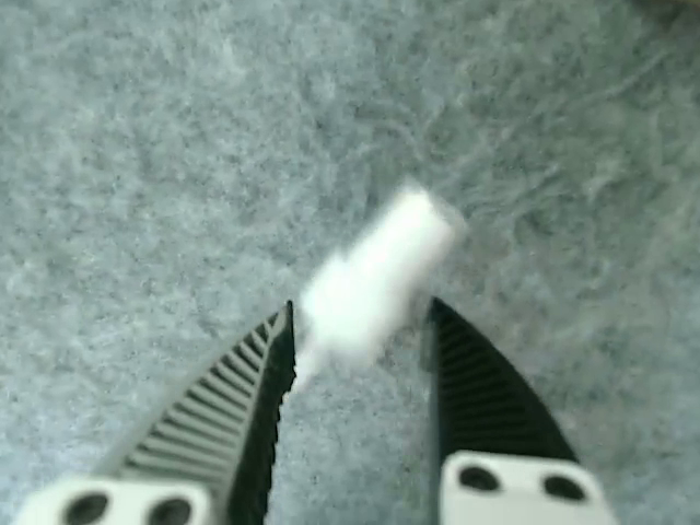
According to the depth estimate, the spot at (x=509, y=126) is 148 mm from the camera.
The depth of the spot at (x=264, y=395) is 101 mm.
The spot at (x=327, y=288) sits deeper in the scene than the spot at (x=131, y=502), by 96 mm.
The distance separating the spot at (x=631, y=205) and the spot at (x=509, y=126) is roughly 49 mm.
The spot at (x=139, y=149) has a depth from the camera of 146 mm.
